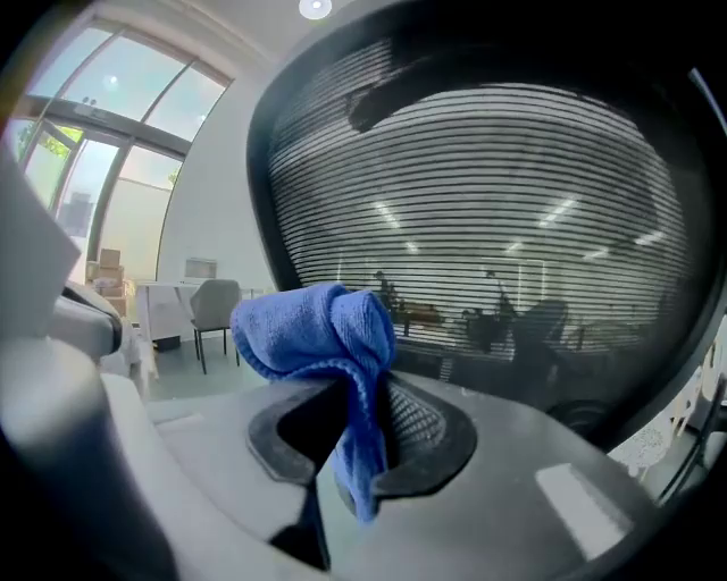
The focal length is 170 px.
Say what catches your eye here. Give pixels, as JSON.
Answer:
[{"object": "blue cloth", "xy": [324, 342]}]

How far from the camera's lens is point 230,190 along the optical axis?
1962mm

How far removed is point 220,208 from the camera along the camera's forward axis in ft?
6.250

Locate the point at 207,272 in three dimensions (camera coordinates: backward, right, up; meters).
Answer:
(-1.382, -1.626, 0.148)

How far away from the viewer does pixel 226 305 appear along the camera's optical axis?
119.5cm

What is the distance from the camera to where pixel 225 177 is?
1.875m

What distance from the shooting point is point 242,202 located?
2149 mm

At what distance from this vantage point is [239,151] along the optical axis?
190.1 cm

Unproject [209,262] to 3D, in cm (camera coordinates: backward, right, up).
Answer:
(-138.4, -159.9, 25.2)

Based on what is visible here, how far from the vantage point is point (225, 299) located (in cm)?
117.8

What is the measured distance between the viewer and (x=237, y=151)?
6.198ft
